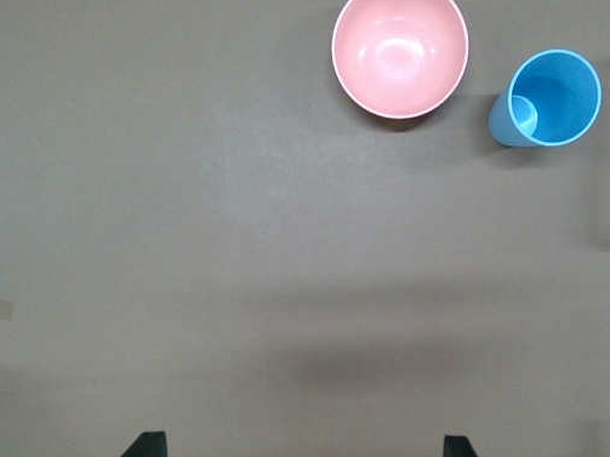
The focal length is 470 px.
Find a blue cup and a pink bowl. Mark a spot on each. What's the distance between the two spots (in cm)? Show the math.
Blue cup: at (549, 97), depth ~ 48.5 cm
Pink bowl: at (400, 49), depth ~ 50.0 cm
Difference across the image ~ 16.4 cm
Depth difference = 50.0 - 48.5 = 1.5 cm
Total distance = sqrt(difference across the image**2 + depth difference**2) = sqrt(16.4**2 + 1.5**2) = 16.5 cm
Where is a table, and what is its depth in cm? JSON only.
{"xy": [302, 456], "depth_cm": 57.4}
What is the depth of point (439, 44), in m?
0.48
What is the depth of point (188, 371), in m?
0.56
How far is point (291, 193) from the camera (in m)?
0.54
